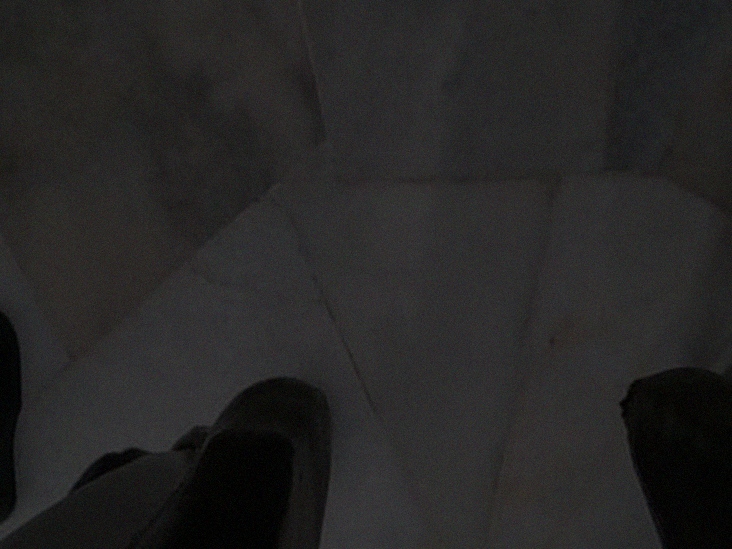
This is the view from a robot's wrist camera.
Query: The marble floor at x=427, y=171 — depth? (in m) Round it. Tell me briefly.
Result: 0.65 m.
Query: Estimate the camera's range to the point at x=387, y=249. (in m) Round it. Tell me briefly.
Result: Around 0.65 m.
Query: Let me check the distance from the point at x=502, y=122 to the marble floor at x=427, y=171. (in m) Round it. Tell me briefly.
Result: Estimated: 0.08 m.
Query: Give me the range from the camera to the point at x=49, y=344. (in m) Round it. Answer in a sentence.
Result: I'd estimate 0.65 m.
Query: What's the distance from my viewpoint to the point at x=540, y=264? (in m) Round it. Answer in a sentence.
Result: Its depth is about 0.65 m.
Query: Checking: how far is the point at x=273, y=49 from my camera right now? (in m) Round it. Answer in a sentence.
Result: The point at x=273, y=49 sits about 0.66 m away.
